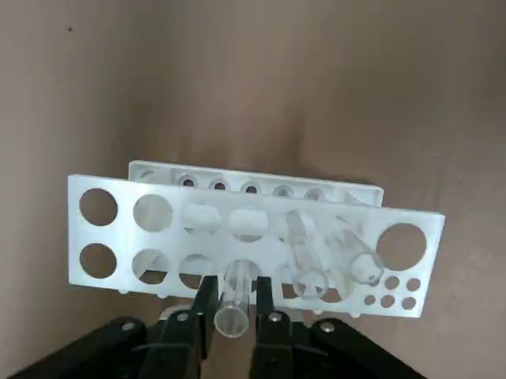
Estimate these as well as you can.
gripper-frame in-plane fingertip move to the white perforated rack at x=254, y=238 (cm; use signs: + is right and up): 0.8, 2.2
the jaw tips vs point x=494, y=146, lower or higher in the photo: lower
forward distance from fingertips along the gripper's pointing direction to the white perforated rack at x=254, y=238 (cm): 2.6
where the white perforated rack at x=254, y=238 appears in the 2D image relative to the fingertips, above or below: above
